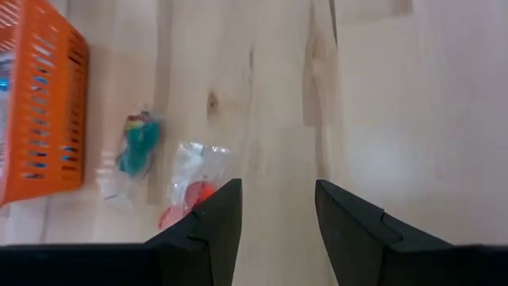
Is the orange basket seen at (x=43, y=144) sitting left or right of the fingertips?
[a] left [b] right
a
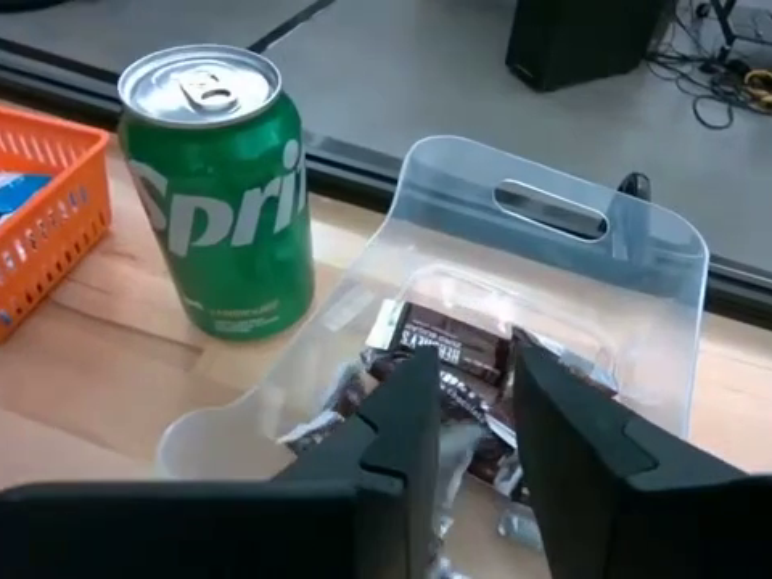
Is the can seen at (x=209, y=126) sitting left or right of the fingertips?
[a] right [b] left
b
